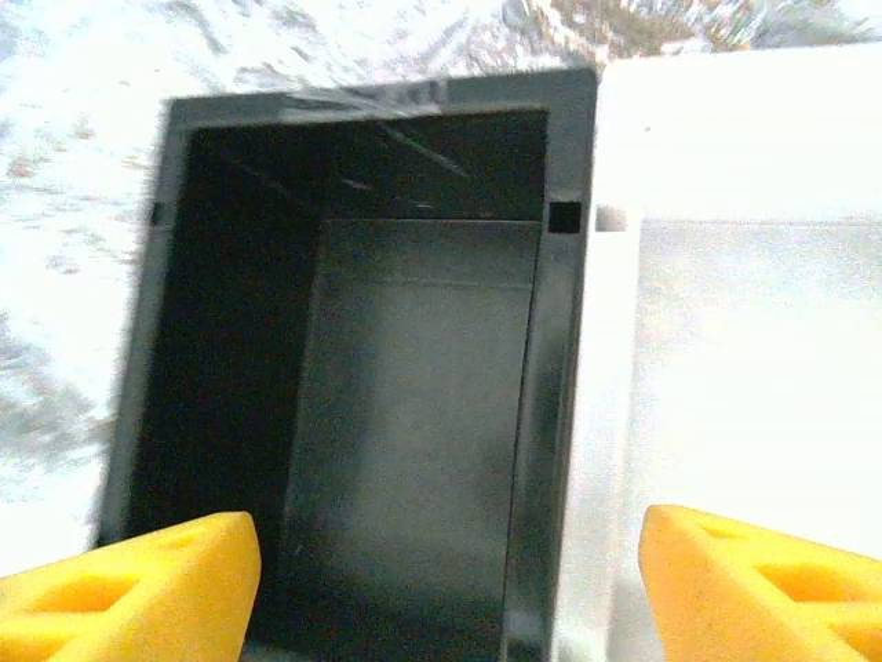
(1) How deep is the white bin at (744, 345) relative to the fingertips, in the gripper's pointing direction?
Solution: 8 cm
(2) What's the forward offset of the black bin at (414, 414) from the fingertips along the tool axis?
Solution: 10 cm
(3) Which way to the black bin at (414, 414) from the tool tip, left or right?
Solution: Left
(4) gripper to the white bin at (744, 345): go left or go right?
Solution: Right
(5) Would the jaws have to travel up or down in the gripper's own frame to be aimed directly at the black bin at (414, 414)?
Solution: Down
